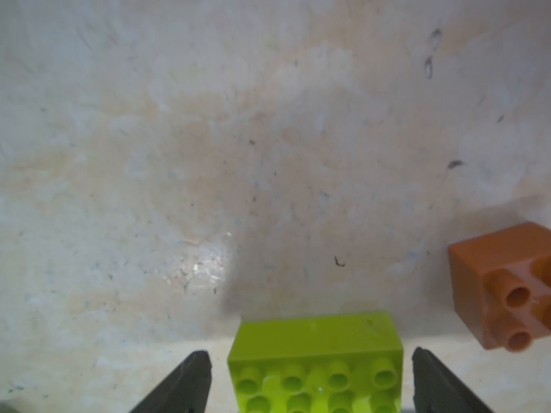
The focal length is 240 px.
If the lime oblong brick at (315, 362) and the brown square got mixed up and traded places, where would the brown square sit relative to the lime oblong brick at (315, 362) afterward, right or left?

Left.

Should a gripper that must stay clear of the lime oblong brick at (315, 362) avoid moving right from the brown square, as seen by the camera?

No.

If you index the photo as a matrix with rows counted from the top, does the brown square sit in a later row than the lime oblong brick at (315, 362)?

No.

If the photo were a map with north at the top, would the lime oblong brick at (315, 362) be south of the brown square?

Yes.

